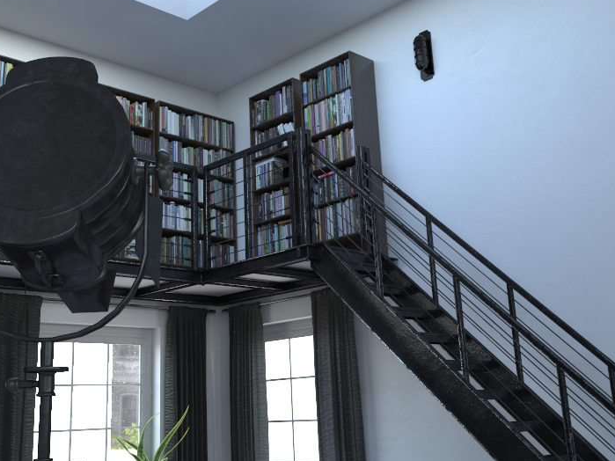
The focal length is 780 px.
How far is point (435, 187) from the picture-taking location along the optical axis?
5.63 metres

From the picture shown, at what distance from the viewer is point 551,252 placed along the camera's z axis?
4.93m

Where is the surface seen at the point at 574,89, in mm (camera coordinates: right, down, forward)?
(1688, -896, 4953)

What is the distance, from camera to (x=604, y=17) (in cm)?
486

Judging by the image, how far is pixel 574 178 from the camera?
16.0 ft

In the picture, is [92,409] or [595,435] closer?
[595,435]

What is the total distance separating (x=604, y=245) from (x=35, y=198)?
408 cm

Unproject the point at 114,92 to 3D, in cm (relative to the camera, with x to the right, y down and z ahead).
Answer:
(-164, -117, 654)

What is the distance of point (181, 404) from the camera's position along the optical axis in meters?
6.53

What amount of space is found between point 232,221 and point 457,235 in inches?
96.5

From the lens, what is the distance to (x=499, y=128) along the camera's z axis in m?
5.31

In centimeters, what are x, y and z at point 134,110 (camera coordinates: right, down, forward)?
(-148, -103, 659)

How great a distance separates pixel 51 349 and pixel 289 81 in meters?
5.38

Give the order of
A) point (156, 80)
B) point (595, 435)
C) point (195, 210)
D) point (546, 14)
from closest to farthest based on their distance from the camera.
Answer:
point (595, 435), point (546, 14), point (195, 210), point (156, 80)

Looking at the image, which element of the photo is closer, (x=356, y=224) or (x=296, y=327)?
(x=356, y=224)

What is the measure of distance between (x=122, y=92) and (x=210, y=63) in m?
0.88

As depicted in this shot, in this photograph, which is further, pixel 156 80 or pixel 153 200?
pixel 156 80

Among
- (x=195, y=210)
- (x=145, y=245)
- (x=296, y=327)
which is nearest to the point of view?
(x=145, y=245)

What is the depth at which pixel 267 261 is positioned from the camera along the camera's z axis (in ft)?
17.8

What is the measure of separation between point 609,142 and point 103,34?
400 centimetres

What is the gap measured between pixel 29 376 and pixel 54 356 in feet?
1.51

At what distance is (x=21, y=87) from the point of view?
1.37 metres

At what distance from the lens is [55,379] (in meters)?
6.08
